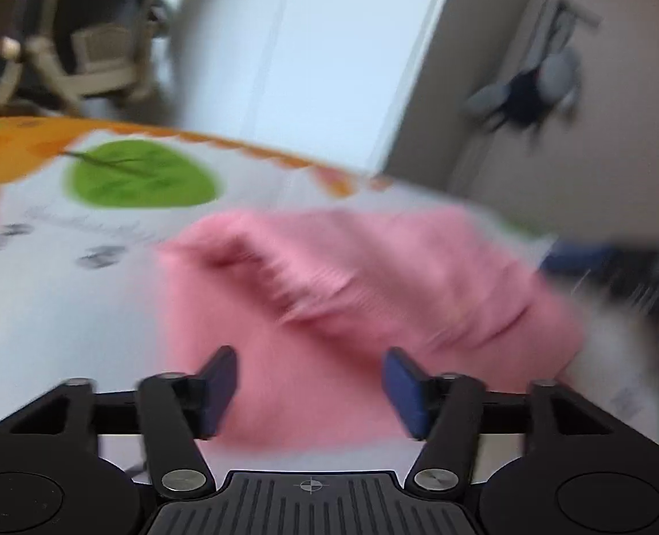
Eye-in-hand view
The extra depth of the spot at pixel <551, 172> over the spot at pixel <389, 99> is 12 in.
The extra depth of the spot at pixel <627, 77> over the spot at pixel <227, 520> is 33 in.
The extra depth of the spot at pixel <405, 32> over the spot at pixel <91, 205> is 16 in.
